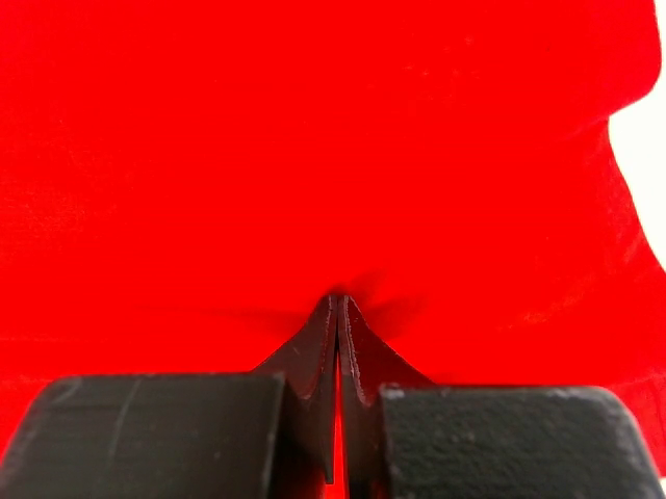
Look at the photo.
Estimate depth: point (335, 93). (in millimeters) Roughly is fine. Tell me briefly. -> Point (335, 93) sits about 120 mm away.
Is point (566, 49) further back in the scene than point (381, 332)? Answer yes or no. -> No
Hey, which is nearer the camera, point (333, 294) or point (390, 49)? Tell me briefly. -> I'd say point (390, 49).
how far away is point (195, 149) from the camera in this shot
(in millimeters) Roughly is fine. Tell me briefly. -> Roughly 123 mm.
Tell me if point (534, 229) is nearer to the camera than 200 mm. Answer yes or no. -> Yes
Please determine how far apart point (390, 49) and point (381, 332) are. (in millimeters) Roughly is fine. Tell me briefly. -> ~96 mm
